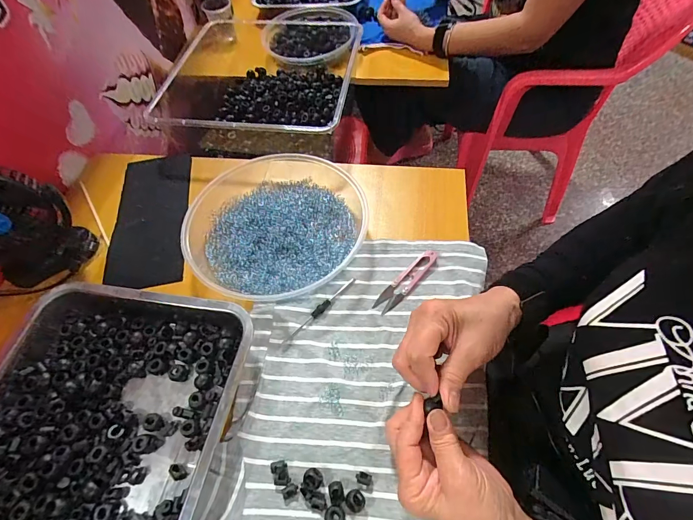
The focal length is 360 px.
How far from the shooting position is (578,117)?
88.3cm

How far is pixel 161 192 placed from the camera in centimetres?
55.0

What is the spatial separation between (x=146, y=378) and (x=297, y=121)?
458 millimetres

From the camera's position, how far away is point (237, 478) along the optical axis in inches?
13.28

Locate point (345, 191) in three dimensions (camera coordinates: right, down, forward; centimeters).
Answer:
(0.0, -9.5, 51.4)

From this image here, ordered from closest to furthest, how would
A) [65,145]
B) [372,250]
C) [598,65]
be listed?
[372,250], [65,145], [598,65]

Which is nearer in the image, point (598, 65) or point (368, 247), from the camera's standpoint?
point (368, 247)

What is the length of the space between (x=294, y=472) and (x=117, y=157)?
0.548 metres

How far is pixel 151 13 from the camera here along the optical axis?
749 mm

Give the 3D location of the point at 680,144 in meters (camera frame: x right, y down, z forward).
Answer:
(1.215, -0.419, 1.288)

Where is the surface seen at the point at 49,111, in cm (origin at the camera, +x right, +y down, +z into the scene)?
(-43.3, -21.7, 55.1)

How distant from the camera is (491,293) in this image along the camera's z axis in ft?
1.121

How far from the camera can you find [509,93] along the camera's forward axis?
2.537ft

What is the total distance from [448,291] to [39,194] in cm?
48.1

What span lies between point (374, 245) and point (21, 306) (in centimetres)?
44.2

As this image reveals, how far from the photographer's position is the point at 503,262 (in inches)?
42.18

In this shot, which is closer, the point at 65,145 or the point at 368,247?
the point at 368,247

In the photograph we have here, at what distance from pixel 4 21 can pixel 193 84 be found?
34.8 cm

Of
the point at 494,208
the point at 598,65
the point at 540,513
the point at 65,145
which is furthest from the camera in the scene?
the point at 494,208

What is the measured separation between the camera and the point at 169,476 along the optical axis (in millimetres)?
341

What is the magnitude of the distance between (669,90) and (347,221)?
5.955ft

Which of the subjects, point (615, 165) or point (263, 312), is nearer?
point (263, 312)

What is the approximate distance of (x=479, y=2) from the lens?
1.054 m
